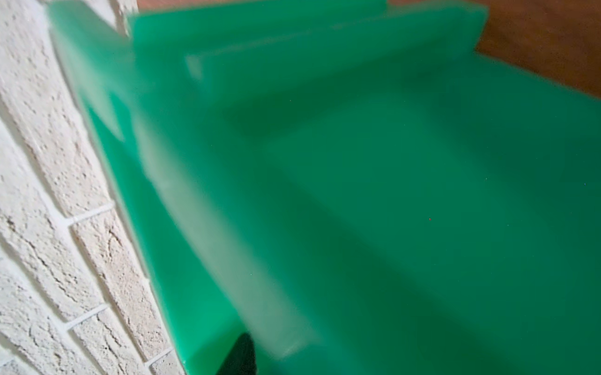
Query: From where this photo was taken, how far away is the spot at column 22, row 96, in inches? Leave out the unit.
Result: 9.5
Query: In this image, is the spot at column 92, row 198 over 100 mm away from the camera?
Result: yes
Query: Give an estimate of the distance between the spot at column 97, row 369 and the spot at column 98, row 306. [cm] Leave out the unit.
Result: 12.0
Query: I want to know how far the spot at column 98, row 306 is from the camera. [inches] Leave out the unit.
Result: 15.4
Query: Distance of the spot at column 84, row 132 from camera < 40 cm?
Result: yes
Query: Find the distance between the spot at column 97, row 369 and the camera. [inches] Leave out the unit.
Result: 17.7
